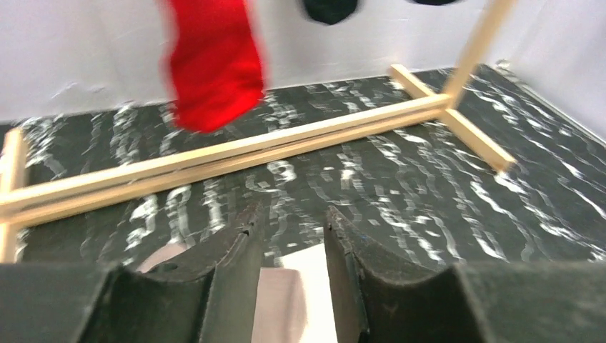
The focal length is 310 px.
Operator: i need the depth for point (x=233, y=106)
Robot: Approximately 22.9 centimeters
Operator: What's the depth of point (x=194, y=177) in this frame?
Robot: Approximately 36.8 centimeters
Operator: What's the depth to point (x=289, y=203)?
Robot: Approximately 37.1 centimeters
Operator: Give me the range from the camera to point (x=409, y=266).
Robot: Approximately 7.7 centimeters
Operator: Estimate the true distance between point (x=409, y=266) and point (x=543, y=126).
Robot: Approximately 61.7 centimeters
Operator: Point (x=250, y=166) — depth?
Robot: Approximately 39.7 centimeters
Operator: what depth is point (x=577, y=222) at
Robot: Approximately 39.4 centimeters
